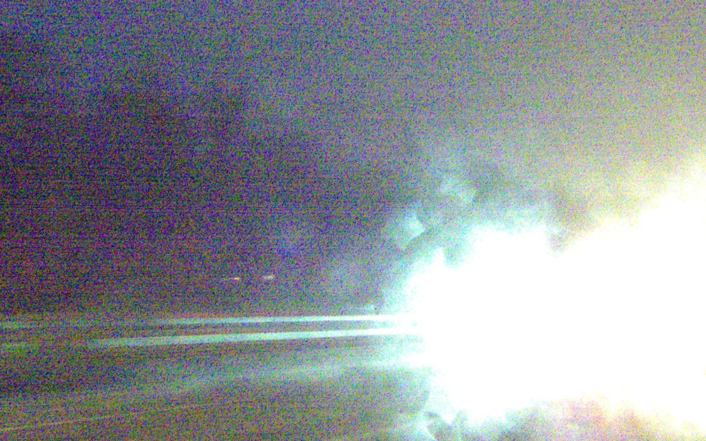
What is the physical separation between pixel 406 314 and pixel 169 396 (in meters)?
13.7

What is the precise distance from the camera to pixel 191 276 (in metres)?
37.0

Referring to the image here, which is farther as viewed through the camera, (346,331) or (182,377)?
(346,331)

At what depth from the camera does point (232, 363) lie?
15752 millimetres

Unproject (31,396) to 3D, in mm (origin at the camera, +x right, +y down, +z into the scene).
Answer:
(-5385, 2847, 10609)

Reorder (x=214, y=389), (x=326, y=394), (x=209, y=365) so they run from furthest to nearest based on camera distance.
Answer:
1. (x=209, y=365)
2. (x=214, y=389)
3. (x=326, y=394)

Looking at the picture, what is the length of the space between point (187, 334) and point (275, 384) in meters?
6.24

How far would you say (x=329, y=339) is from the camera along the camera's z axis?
17.6m

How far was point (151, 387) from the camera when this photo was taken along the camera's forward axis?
38.1ft

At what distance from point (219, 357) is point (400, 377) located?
5305mm

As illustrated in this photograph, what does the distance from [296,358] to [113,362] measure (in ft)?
15.6

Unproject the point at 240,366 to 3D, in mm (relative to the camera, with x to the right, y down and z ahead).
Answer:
(-2832, 3558, 15700)

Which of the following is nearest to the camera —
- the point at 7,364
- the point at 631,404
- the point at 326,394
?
the point at 631,404

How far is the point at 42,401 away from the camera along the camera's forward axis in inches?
389

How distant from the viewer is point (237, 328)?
1587cm

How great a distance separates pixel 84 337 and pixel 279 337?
192 inches

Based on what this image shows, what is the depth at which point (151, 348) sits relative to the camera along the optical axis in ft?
46.6

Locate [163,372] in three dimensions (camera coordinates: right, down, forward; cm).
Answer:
(-425, 330, 1408)

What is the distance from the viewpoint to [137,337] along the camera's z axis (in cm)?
1407

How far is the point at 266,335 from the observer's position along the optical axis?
1624 centimetres

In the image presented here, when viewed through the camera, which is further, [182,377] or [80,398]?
[182,377]

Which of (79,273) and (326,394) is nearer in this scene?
(326,394)

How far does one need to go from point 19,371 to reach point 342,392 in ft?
22.8
